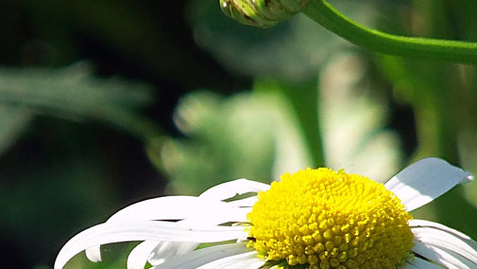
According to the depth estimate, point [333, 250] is 17.5 cm from the camera.
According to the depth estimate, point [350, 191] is 18.2 cm from the camera.
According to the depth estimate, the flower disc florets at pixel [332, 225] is 17.8 cm from the camera.
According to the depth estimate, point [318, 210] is 17.9 cm from the camera.
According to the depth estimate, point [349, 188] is 18.2 cm from the camera.
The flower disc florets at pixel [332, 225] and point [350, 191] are 0.6 cm apart.
